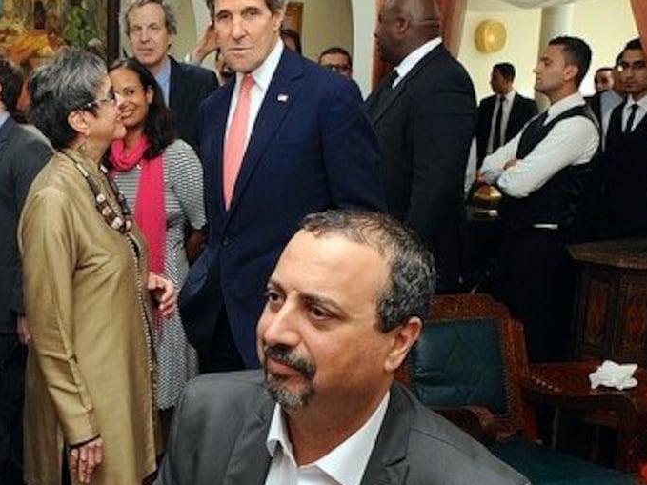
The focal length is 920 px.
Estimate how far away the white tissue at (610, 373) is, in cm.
316.4
